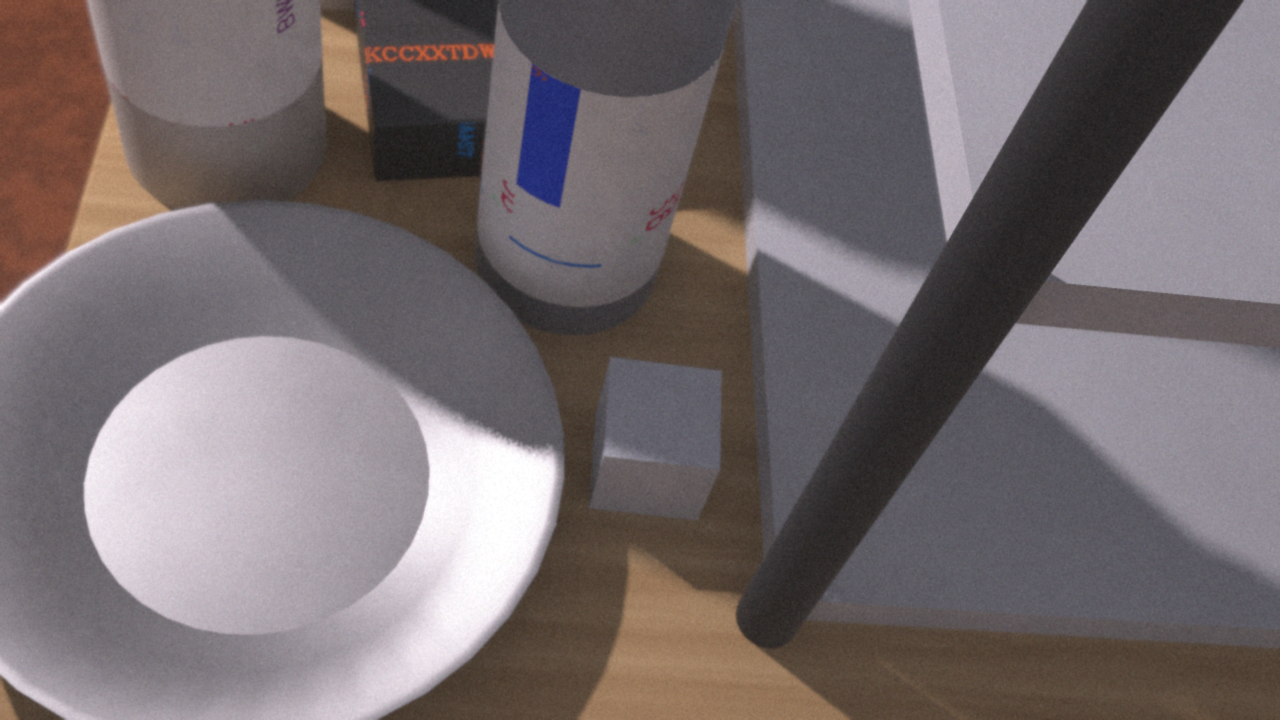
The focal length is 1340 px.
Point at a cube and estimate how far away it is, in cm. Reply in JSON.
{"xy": [656, 439], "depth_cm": 34.7}
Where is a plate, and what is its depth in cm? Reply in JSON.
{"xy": [263, 468], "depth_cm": 35.3}
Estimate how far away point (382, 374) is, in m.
0.374
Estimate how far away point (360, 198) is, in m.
0.410
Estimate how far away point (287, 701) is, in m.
0.310
